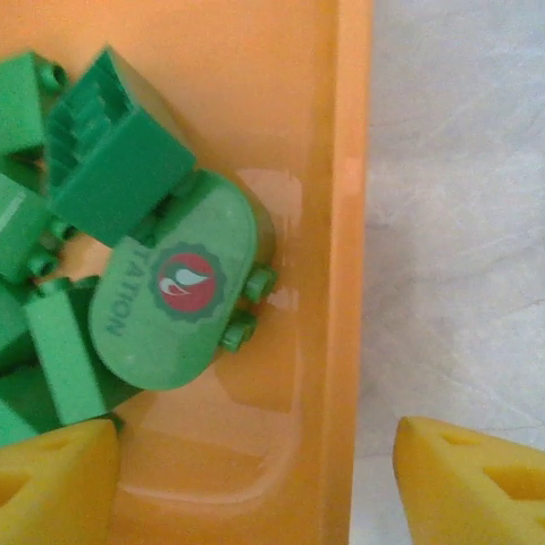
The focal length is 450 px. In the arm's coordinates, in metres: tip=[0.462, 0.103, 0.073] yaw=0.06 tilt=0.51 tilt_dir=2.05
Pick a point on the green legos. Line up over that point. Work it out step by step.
Green legos: at (117, 261)
Spot straight below the gripper: (290, 381)
Error right in the image ≈ -0.044 m
Error up in the image ≈ 0.039 m
Image right, in the arm's axes = (cos(yaw), sin(yaw)) = (cos(0.06), sin(0.06)) = (0.998, 0.060)
Image up, in the arm's axes = (-sin(yaw), cos(yaw)) = (-0.060, 0.998)
Move = error right × image right + error up × image up = -0.044 × (0.998, 0.060) + 0.039 × (-0.060, 0.998) = (-0.046, 0.036) m
New position = tip + move = (0.462, 0.103) + (-0.046, 0.036) = (0.416, 0.139) m
Distance to move = √((-0.046)² + 0.036²) = 0.058 m
Already lined up (within 0.02 m)? 0.058 ≥ 0.02, so no
